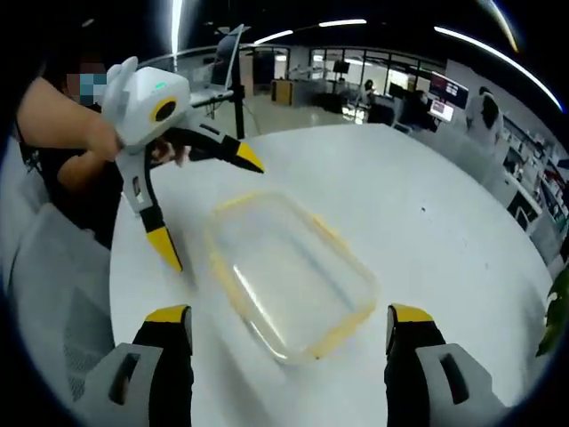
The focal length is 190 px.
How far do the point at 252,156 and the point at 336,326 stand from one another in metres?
0.22

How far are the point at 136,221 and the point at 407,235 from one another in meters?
0.50

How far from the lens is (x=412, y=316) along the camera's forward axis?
0.08 metres

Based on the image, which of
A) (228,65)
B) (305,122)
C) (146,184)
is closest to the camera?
(146,184)

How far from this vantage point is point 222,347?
0.512 feet

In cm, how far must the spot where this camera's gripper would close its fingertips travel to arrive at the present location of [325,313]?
8.7

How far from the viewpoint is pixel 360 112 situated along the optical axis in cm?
349.1

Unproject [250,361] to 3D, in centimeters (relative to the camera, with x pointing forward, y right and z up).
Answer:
(14.8, -3.7, -14.4)

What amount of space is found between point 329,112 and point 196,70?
11.824ft

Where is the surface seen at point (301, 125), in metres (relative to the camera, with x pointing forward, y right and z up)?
(2.761, 0.245, 1.490)

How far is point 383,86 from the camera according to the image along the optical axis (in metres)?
3.18

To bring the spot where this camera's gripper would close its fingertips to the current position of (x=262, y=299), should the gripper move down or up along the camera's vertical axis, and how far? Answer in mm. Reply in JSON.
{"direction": "down", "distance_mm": 37}

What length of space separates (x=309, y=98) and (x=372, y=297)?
468.1 centimetres

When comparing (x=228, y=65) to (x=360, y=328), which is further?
(x=228, y=65)

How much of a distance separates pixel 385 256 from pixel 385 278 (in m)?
0.04

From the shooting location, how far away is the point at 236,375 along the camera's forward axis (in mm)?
135

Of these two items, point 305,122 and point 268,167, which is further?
point 305,122

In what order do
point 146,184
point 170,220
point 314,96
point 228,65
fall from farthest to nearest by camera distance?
point 314,96 → point 228,65 → point 170,220 → point 146,184

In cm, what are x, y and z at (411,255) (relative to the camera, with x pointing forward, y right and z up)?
(24.7, 19.6, -5.8)

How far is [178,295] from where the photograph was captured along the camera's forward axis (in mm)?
193

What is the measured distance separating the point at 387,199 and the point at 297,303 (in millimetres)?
278

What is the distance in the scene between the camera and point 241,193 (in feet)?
1.12

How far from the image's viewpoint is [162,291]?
193 mm

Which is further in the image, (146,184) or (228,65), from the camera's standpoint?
(228,65)

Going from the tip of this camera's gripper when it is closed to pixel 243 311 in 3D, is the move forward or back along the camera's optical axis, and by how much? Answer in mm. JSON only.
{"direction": "forward", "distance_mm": 61}

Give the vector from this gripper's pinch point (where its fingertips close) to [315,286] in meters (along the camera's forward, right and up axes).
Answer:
(0.088, 0.023, -0.026)

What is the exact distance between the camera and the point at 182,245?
250 mm
